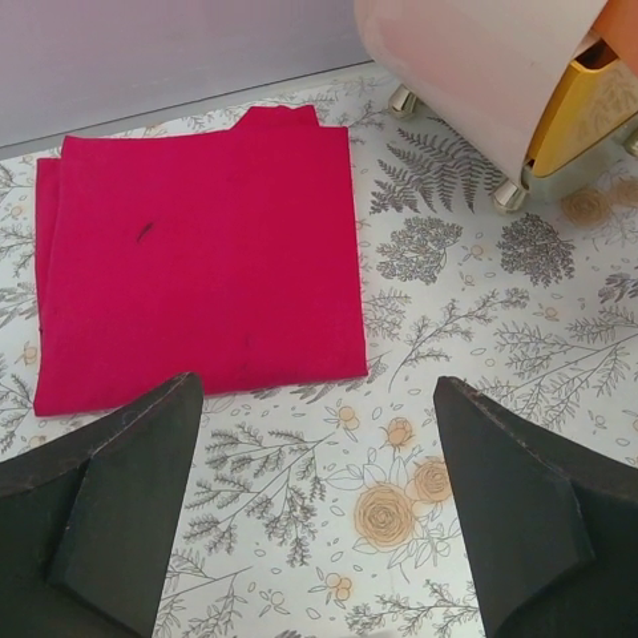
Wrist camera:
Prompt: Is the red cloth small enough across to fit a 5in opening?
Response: nope

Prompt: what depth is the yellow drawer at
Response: 11.1in

